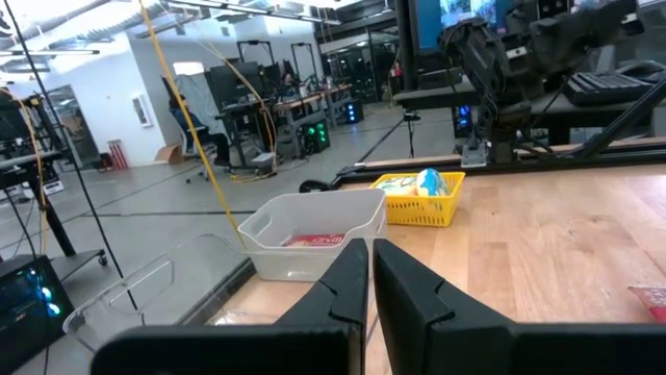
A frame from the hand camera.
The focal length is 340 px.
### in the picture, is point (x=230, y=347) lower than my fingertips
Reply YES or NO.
YES.

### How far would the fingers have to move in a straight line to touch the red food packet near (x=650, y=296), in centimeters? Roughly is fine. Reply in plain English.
The red food packet near (x=650, y=296) is located 36 cm from the end effector's fingertips.

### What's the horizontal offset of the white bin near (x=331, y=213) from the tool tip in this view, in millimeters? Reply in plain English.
In the left-right direction, the white bin near (x=331, y=213) is displaced from the claw by 19 mm left.

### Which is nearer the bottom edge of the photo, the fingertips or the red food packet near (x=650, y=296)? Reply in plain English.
The red food packet near (x=650, y=296) is closer to the bottom edge than the fingertips.

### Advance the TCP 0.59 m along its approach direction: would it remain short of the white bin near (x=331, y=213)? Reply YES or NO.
NO.

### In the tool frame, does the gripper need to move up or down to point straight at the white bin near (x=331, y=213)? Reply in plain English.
To aim directly at the white bin near (x=331, y=213), the end effector must shift, in its own frame, down.

